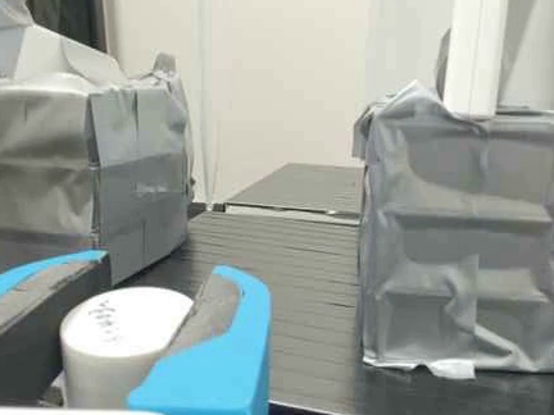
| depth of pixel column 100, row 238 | 31.2 centimeters |
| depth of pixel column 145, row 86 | 34.6 centimeters |
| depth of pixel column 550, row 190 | 22.1 centimeters |
